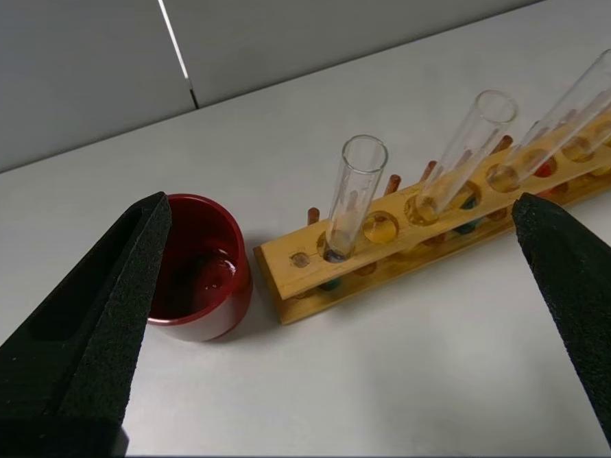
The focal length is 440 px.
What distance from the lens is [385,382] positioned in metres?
0.318

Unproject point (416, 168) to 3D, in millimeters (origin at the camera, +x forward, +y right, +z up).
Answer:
(389, 98, 53)

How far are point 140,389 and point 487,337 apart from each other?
0.256m

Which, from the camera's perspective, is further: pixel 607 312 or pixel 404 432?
pixel 404 432

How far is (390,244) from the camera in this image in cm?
26.9

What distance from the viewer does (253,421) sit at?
30.8cm

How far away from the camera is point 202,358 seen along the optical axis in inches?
12.86

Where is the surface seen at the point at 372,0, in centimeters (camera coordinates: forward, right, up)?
(38.2, 5.8, 20.0)

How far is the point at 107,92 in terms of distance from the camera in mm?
361

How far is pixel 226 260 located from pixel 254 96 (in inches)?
6.69

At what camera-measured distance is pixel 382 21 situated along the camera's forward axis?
41.1cm

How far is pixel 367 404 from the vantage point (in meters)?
0.312

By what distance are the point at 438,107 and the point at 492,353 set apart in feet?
0.738

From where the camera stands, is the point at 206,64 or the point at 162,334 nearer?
the point at 162,334

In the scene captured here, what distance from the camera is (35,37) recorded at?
29.7cm

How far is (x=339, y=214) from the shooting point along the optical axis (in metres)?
0.225

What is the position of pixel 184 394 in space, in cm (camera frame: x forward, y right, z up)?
(31.6, -8.6, -11.8)

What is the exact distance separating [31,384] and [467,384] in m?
0.307

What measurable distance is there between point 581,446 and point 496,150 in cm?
20.9

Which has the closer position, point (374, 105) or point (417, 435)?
point (417, 435)

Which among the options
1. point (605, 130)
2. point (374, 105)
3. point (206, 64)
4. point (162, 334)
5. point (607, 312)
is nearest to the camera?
point (607, 312)

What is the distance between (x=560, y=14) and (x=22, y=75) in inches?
20.24

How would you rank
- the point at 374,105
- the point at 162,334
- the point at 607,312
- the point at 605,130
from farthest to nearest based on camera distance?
the point at 374,105 → the point at 162,334 → the point at 605,130 → the point at 607,312
